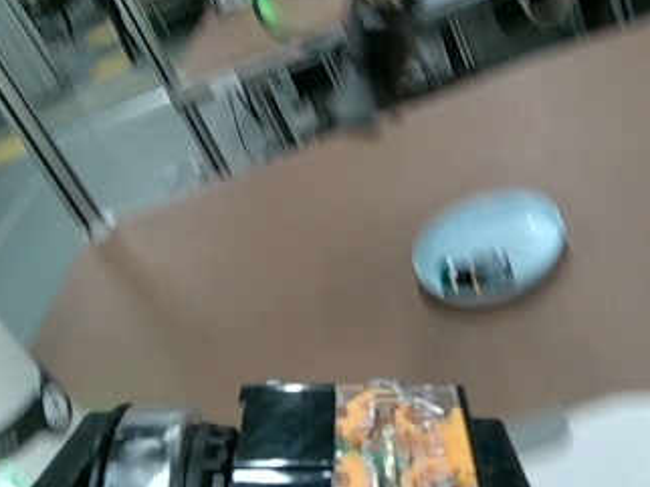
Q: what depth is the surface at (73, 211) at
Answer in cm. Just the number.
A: 149.4
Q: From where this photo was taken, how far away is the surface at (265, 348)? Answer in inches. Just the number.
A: 38.3
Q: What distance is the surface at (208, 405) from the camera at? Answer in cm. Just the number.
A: 93.3
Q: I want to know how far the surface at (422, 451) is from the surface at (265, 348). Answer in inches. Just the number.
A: 33.3
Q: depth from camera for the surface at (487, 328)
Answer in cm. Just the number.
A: 84.5
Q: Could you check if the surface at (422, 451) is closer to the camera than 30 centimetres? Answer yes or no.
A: yes
